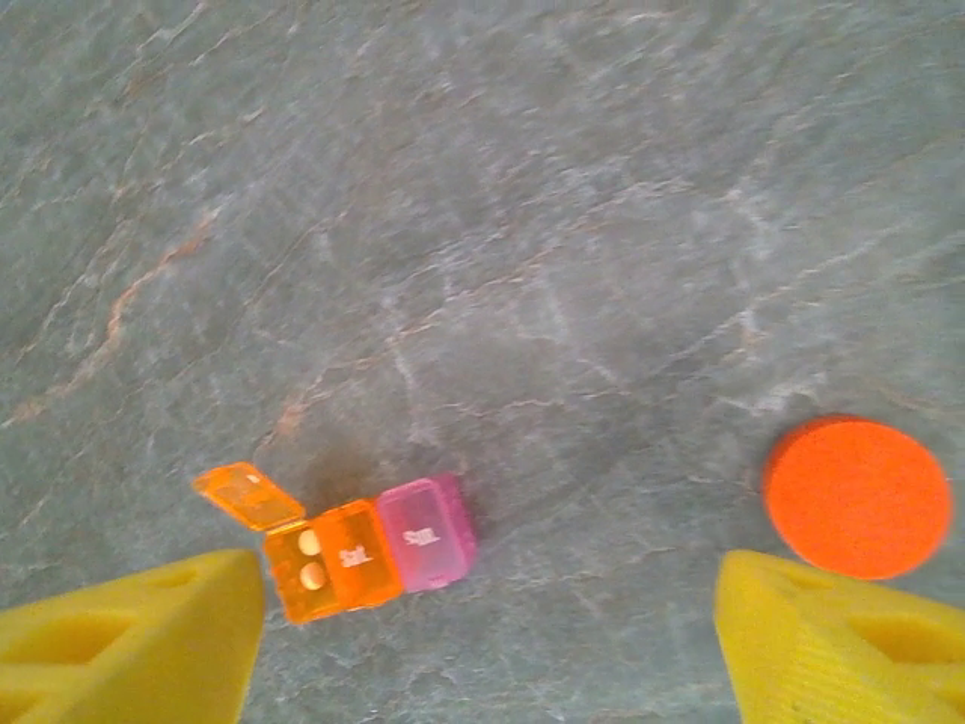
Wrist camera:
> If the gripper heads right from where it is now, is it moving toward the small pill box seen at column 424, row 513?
No
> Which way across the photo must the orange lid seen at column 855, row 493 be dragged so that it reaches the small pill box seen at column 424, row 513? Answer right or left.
Left
